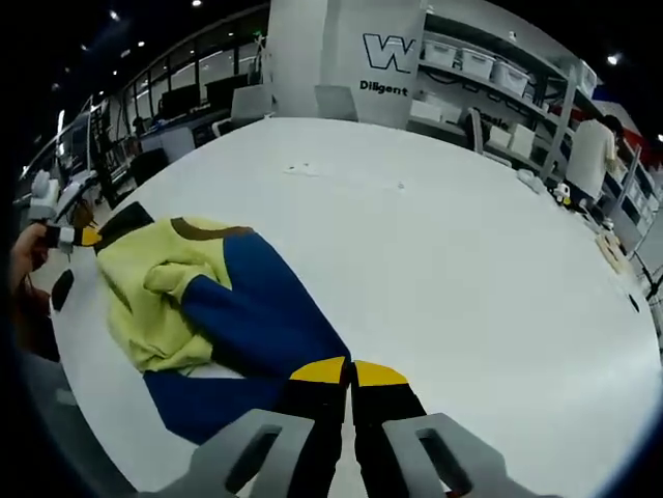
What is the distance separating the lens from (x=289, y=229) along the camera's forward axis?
0.286m

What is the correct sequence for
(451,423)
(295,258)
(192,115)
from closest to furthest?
(451,423), (295,258), (192,115)

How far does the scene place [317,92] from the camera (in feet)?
4.666

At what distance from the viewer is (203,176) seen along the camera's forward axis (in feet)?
1.338

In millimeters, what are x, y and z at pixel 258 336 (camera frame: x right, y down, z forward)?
(-65, 59, 150)

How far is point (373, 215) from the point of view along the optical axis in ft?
1.056

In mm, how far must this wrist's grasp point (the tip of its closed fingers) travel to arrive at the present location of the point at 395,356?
69

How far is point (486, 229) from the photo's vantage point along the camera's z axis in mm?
328

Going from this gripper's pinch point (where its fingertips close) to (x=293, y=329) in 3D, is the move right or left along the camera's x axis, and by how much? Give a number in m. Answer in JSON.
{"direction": "left", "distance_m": 0.050}

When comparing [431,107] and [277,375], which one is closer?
[277,375]

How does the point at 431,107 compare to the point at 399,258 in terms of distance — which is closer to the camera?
the point at 399,258

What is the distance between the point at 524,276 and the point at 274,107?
2.682 metres

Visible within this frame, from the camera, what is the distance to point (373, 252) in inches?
10.50

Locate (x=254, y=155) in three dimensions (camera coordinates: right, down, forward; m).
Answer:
(-0.234, -0.272, 0.490)

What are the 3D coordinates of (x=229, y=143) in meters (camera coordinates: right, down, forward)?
(-0.384, -0.388, 0.584)

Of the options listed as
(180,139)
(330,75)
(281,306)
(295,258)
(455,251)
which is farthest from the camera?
(330,75)

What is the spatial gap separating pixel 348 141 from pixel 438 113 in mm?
1489

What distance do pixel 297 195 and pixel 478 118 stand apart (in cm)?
142.5

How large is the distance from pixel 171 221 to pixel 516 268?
0.503 m

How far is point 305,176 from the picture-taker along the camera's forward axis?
15.74 inches

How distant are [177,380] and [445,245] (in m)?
0.348

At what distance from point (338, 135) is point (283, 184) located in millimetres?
388

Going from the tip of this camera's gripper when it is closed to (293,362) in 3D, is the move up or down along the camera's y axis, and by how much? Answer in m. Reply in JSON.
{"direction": "down", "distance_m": 0.019}

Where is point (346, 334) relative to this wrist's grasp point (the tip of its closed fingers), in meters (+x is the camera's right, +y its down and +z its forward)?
(-0.009, 0.013, 0.064)

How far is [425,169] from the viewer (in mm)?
484

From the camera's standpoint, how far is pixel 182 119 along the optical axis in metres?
1.454

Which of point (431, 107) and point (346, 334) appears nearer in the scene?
point (346, 334)
